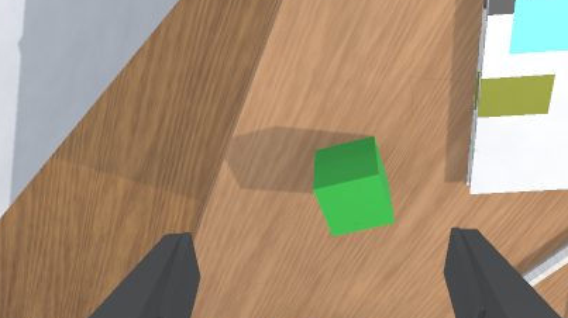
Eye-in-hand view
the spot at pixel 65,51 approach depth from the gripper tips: 34.6 centimeters
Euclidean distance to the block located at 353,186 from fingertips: 13.8 centimeters
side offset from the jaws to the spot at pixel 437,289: Right 8.2 centimeters
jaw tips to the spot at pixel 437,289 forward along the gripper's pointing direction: 14.8 centimeters
